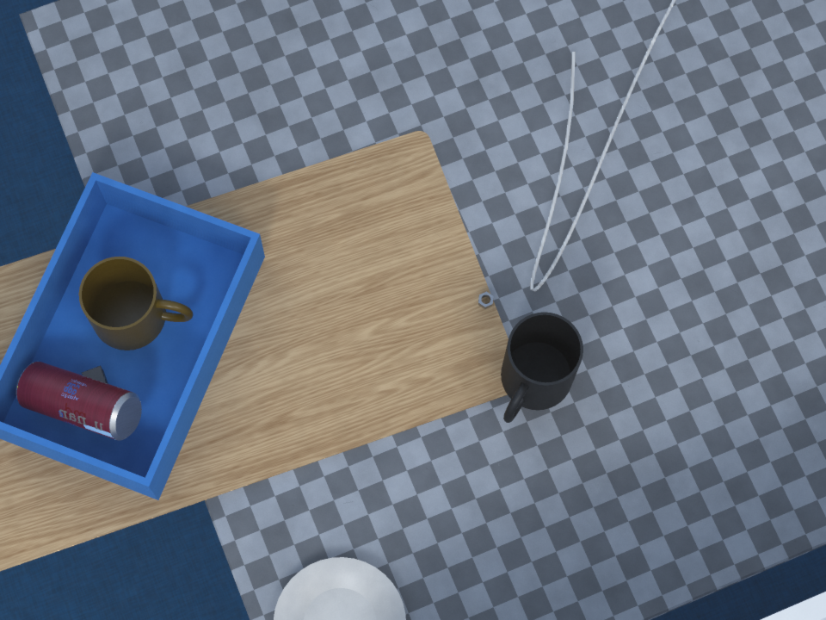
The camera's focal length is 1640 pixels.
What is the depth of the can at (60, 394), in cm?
180.9
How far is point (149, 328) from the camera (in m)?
1.790
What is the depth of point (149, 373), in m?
1.818
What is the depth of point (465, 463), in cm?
179.7
